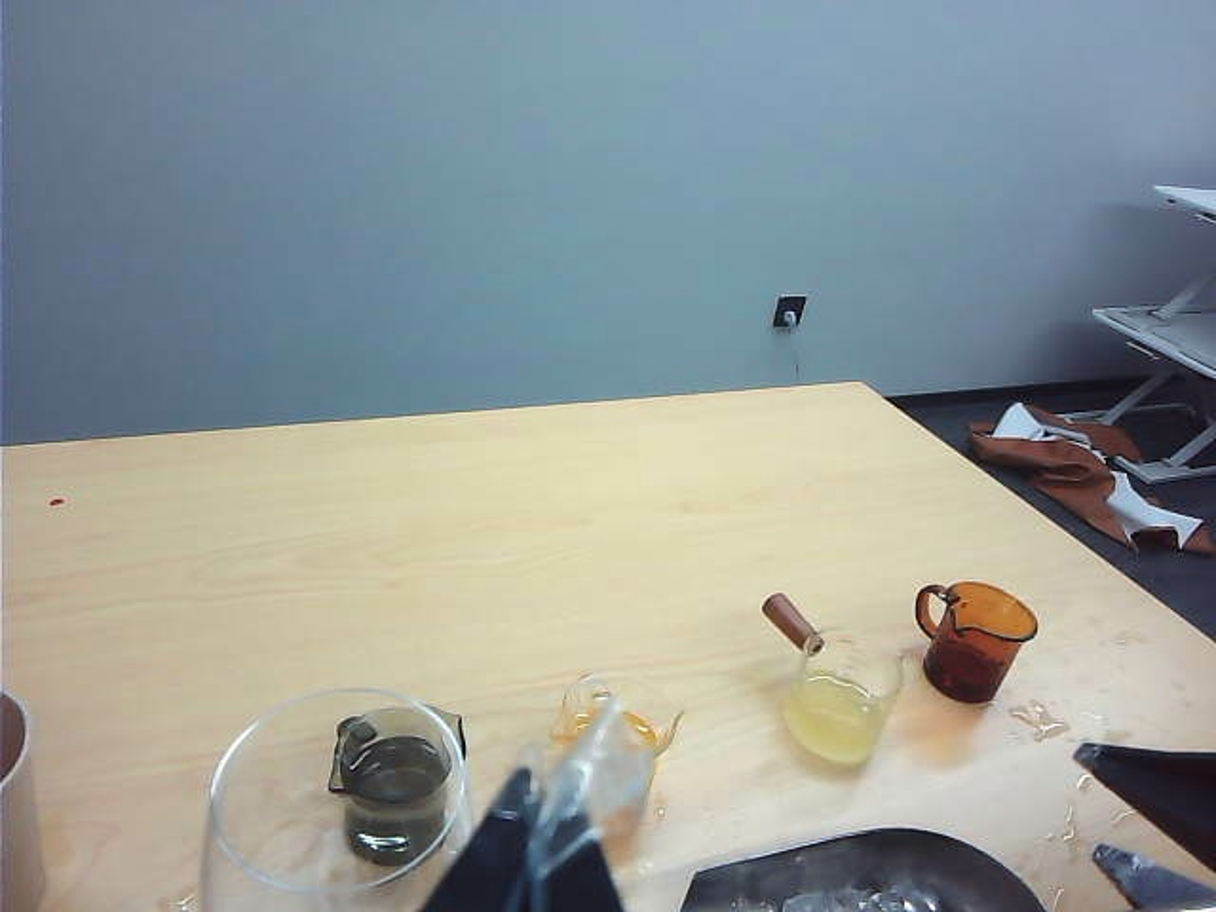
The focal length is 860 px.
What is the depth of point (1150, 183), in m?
2.72
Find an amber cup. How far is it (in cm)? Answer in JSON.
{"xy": [981, 631], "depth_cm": 55.2}
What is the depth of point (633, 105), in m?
1.91
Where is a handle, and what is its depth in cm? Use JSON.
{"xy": [779, 608], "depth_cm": 56.9}
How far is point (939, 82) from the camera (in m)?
2.23
